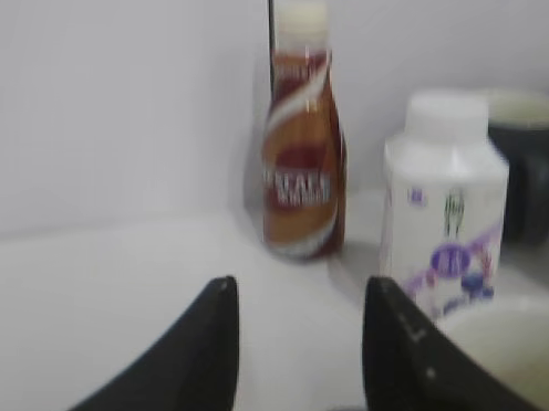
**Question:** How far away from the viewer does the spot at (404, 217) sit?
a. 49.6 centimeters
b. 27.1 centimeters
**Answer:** b.

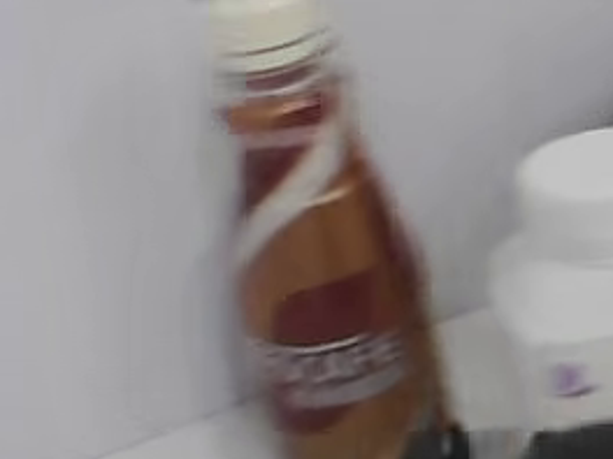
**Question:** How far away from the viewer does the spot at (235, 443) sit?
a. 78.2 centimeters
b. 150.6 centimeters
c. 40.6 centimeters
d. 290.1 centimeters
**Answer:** c.

